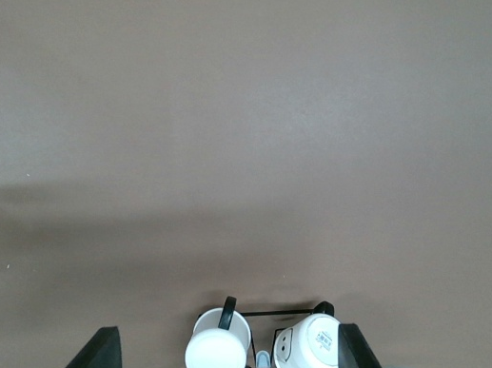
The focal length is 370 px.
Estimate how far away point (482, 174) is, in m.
0.627
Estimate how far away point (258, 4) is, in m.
0.594
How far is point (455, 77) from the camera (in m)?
0.606
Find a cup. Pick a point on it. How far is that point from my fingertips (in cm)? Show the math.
Where the fingertips would meet: pixel (230, 331), depth ≈ 16.4 cm
Cup: pixel (219, 343), depth ≈ 51.1 cm
Ahead = object depth − fingertip depth = 51.1 − 16.4 = 34.7 cm
Right of the fingertips ≈ -3.8 cm
Down from the fingertips ≈ 14.4 cm
Straight-line distance = √(ahead² + right² + down²) = √(34.7² + (-3.8)² + 14.4²) = 37.8 cm
